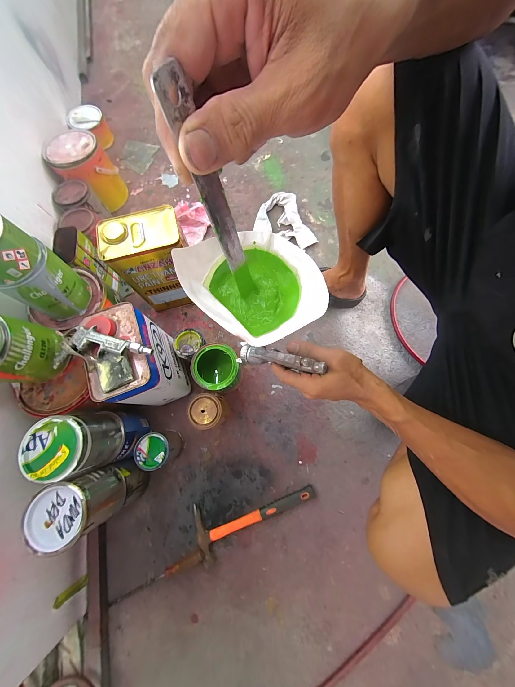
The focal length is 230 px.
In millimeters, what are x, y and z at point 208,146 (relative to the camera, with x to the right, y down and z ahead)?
(-25, -102, 120)

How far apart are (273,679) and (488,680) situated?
447 millimetres

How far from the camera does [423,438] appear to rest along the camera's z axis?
0.29m

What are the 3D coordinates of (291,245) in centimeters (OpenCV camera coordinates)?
(3.4, -9.7, 23.0)

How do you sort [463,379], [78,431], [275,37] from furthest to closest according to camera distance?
[78,431], [463,379], [275,37]

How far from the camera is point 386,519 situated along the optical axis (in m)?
0.33

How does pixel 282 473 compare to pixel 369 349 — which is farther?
pixel 369 349

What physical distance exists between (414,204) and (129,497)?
28.55 inches

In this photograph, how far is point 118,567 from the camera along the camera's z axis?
525 mm

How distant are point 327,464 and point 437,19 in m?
0.67

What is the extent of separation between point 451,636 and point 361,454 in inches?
14.69

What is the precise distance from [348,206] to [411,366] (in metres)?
0.46

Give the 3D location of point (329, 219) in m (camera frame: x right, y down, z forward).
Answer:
(0.238, -0.410, 0.768)

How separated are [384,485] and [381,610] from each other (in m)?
0.39

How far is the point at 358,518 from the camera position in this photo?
53.7 centimetres

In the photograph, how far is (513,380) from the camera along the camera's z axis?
0.967ft

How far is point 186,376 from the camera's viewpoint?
23.98 inches

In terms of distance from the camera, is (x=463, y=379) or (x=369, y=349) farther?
(x=369, y=349)

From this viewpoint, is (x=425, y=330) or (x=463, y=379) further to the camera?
(x=425, y=330)

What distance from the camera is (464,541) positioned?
0.29 m

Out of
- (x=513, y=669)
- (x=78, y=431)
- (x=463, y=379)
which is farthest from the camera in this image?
(x=513, y=669)

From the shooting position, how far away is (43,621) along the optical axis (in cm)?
41.2

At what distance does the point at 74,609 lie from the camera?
46.6 cm
